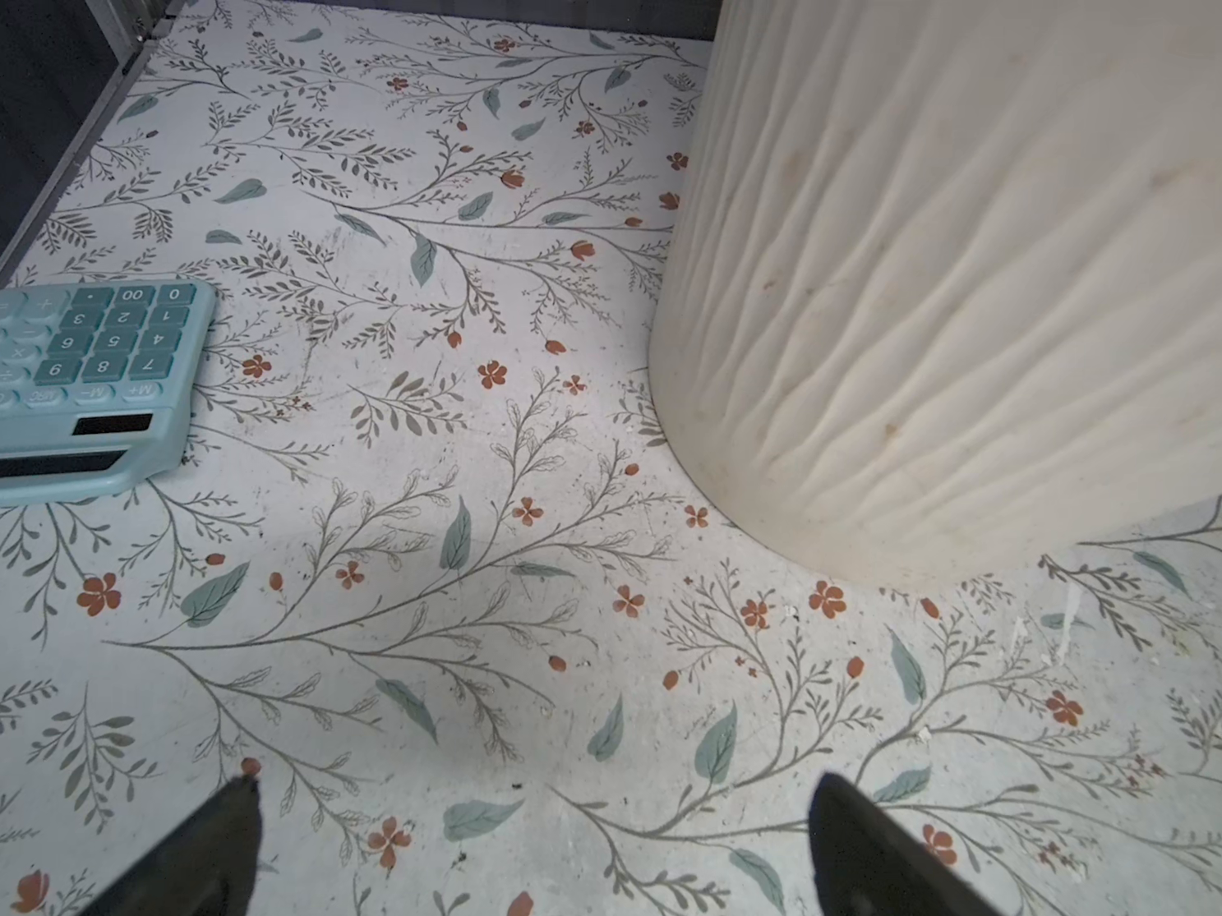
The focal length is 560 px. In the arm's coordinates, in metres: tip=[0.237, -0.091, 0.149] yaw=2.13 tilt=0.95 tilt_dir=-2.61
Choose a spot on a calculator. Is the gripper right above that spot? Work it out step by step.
Calculator: pixel (52, 405)
Going straight down, the gripper lands at: (515, 810)
Error right in the picture: about -0.217 m
Error up in the picture: about 0.158 m
Picture right, in the arm's axes = (cos(yaw), sin(yaw)) = (cos(2.13), sin(2.13)) = (-0.531, 0.848)
Picture up, in the arm's axes = (-sin(yaw), cos(yaw)) = (-0.848, -0.531)
Move = error right * picture right + error up * picture up = -0.217 * (-0.531, 0.848) + 0.158 * (-0.848, -0.531) = (-0.019, -0.268) m
Target = tip + move = (0.237, -0.091) + (-0.019, -0.268) = (0.218, -0.359) m
Length of the move = sqrt((-0.019)^2 + (-0.268)^2) = 0.269 m
Lined up (within 0.02 m)? 0.269 >= 0.02, so no
